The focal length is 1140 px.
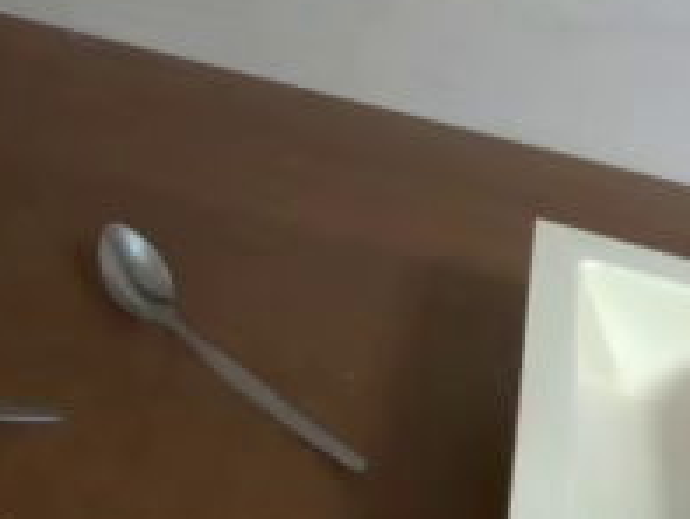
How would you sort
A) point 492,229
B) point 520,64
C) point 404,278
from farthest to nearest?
point 520,64, point 492,229, point 404,278

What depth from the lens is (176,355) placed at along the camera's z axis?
0.408 metres

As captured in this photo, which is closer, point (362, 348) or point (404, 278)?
point (362, 348)

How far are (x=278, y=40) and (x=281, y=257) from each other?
187 mm

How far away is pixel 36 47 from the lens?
0.612 m

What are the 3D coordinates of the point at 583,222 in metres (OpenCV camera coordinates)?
(0.115, -0.018, 0.557)

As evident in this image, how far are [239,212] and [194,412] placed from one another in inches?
5.50

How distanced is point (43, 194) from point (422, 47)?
229 mm

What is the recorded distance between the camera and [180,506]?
347 mm

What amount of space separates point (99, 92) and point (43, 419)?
10.02 inches

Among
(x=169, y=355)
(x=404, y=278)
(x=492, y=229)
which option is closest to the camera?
(x=169, y=355)

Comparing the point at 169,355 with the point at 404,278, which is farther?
the point at 404,278

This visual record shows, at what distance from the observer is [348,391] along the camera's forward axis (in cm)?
41.2

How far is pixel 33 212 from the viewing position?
18.58 inches

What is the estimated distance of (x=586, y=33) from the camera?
592mm

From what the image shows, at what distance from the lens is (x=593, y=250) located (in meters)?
0.429

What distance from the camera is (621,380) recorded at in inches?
17.23

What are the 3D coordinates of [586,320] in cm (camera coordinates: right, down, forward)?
(8.8, 2.2, 42.1)

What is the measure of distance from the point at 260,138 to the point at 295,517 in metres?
0.260

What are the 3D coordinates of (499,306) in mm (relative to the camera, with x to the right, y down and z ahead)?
(64, 19, 477)

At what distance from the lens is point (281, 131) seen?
583 mm

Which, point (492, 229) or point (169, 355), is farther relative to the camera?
point (492, 229)

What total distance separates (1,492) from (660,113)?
40.7 cm
